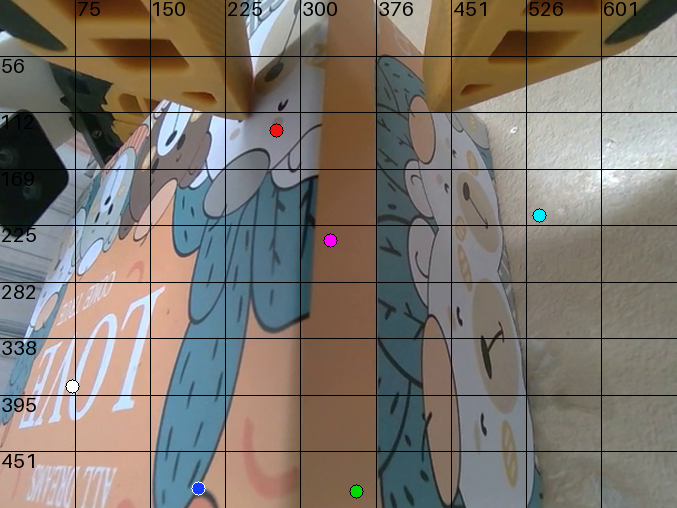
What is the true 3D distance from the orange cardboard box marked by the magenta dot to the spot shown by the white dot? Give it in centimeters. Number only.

8.5

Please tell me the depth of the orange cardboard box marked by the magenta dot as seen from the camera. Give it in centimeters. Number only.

6.1

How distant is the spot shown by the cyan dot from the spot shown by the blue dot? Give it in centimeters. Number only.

10.2

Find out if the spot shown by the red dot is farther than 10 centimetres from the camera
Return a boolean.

false

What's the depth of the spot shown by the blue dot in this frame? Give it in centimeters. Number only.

5.5

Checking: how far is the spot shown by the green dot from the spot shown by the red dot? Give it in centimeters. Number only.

5.7

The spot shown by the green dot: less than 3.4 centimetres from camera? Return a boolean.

false

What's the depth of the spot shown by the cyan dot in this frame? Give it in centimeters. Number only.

11.5

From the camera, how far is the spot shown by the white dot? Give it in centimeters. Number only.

10.6

